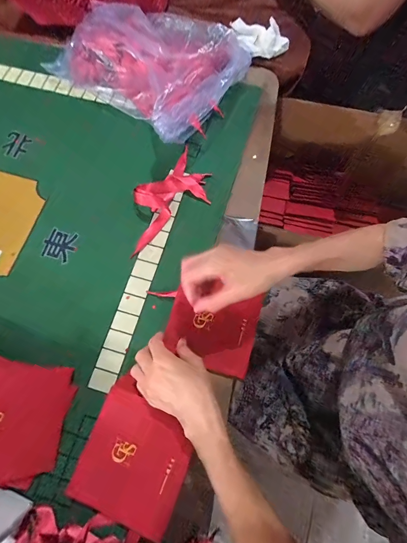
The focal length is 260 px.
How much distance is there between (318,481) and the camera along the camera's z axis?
42.6 cm

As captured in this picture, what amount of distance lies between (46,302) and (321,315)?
545 millimetres

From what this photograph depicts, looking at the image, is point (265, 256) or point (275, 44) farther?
point (275, 44)

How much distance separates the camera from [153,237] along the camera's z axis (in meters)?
0.475

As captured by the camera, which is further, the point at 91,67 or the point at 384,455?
the point at 91,67

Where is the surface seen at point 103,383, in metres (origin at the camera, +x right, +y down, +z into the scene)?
(-0.153, 0.173, 0.424)

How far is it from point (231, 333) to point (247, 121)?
41.3 cm

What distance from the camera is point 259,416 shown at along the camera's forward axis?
1.624ft

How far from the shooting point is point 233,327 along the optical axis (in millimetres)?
424

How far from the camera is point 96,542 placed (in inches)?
14.51

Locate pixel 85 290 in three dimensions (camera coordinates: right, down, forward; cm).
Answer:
(-24.5, 3.8, 57.2)

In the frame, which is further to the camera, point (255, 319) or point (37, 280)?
point (37, 280)

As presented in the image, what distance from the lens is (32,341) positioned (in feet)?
1.637

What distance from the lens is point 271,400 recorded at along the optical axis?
1.674ft

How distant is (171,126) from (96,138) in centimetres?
17.4

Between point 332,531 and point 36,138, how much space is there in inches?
50.56

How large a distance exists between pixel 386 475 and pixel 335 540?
805mm

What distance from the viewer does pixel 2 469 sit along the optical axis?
381mm

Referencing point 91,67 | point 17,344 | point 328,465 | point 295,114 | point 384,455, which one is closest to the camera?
point 384,455

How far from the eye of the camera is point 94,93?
0.542 meters

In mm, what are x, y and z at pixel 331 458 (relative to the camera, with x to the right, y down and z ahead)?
(203, 293, 405)

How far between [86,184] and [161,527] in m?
0.561

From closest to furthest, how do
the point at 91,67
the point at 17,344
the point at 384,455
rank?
the point at 384,455
the point at 17,344
the point at 91,67
